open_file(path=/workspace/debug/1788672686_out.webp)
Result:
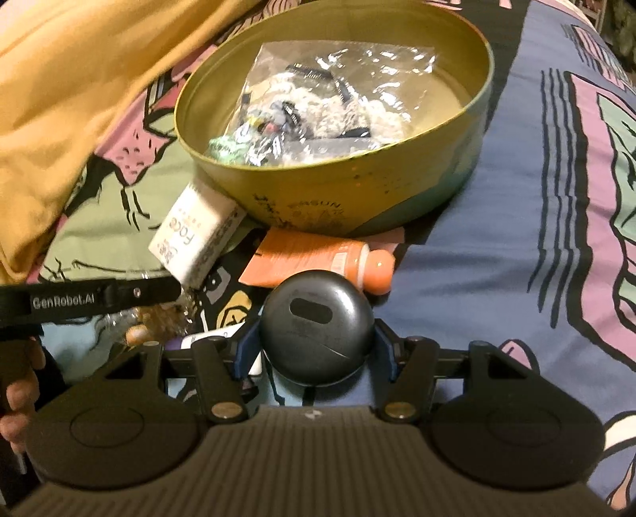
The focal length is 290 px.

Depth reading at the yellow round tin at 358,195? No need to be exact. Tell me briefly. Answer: That's 0.17 m.
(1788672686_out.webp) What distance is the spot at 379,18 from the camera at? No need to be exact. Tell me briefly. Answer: Somewhere near 0.26 m.
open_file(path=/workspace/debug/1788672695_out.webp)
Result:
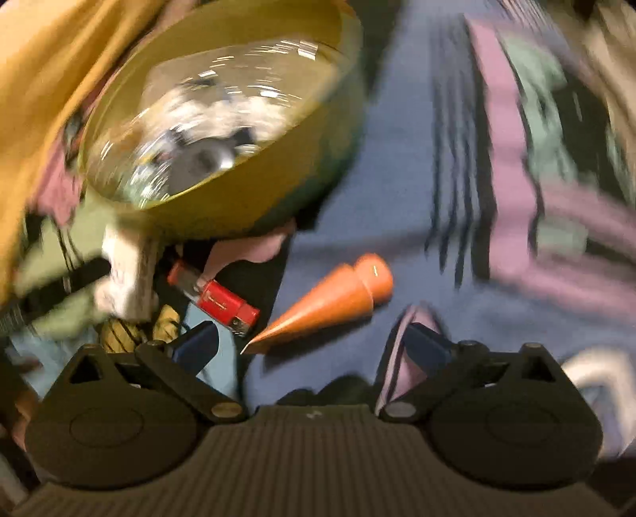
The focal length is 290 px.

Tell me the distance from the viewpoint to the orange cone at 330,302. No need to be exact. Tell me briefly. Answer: 0.16 m, roughly.
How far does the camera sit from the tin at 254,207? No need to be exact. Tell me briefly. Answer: Close to 0.19 m.
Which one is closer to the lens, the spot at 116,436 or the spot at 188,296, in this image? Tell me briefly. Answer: The spot at 116,436 is in front.
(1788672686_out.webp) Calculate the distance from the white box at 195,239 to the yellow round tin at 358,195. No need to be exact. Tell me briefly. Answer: Best guess: 0.13 m.
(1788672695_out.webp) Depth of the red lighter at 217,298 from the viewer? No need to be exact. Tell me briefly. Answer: I'd estimate 0.21 m.
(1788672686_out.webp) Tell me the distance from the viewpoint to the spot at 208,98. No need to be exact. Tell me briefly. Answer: Looks like 0.27 m.
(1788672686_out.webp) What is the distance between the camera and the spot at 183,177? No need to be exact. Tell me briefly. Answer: I'd estimate 0.29 m.
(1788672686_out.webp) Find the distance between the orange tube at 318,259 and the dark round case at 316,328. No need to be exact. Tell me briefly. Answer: approx 0.07 m
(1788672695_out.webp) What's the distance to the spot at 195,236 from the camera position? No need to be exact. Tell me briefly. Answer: Roughly 0.20 m.
